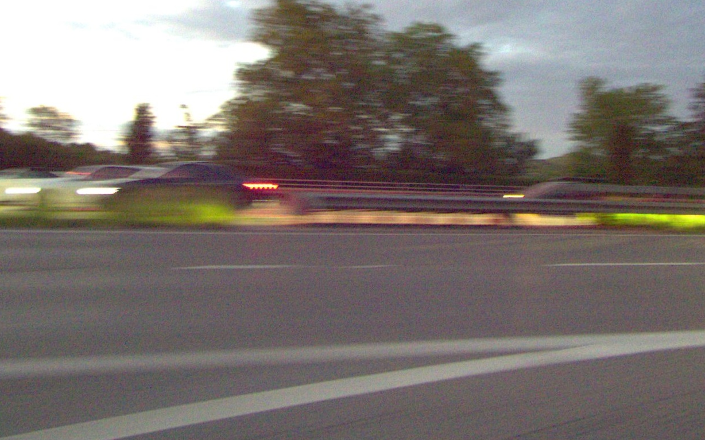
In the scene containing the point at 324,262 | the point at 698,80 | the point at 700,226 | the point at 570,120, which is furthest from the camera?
the point at 570,120

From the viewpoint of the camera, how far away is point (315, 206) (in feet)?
42.2

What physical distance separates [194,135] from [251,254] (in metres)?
33.4

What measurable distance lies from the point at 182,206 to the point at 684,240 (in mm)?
11203

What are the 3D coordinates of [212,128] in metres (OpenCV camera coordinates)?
(-8.74, -5.45, 34.14)

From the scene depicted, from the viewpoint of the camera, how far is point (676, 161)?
49.1 metres

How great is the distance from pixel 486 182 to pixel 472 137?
14.3 ft

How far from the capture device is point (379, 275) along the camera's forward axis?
7.62m

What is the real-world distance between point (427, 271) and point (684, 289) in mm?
3224

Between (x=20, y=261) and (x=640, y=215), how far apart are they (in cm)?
1604

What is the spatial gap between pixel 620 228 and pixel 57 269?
13627 mm

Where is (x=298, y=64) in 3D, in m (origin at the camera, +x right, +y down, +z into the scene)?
(-3.26, -9.02, 33.40)

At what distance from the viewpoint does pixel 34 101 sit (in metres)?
37.8

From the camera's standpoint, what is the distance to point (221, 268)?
7440 mm

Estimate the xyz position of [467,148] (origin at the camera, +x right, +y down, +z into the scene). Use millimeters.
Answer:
(7124, -4319, 35948)

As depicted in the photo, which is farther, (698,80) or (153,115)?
(698,80)

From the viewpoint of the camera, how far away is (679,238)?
13.7 m

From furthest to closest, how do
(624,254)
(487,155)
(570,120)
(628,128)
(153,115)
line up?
(570,120), (628,128), (487,155), (153,115), (624,254)

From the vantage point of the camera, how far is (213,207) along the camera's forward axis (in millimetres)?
12849

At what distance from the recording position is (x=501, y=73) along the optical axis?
39.8m

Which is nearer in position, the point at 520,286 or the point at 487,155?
the point at 520,286

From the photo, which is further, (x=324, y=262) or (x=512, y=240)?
(x=512, y=240)

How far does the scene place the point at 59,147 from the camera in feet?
130
